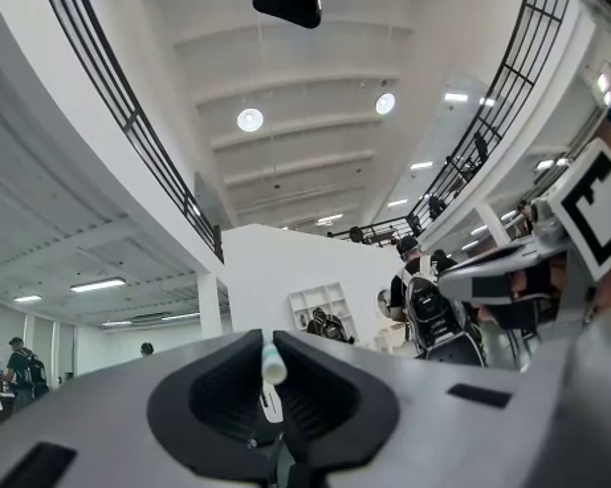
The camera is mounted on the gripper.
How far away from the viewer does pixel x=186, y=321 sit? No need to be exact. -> Looks like 219 inches.
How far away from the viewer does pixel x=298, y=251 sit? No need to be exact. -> Looks like 170 inches.
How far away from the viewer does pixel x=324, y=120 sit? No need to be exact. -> Looks like 223 inches.
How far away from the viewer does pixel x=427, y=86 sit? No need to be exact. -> Looks like 182 inches.
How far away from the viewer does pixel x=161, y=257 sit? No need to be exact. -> Looks like 105 inches.
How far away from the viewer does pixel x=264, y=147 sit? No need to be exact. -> Looks like 233 inches.
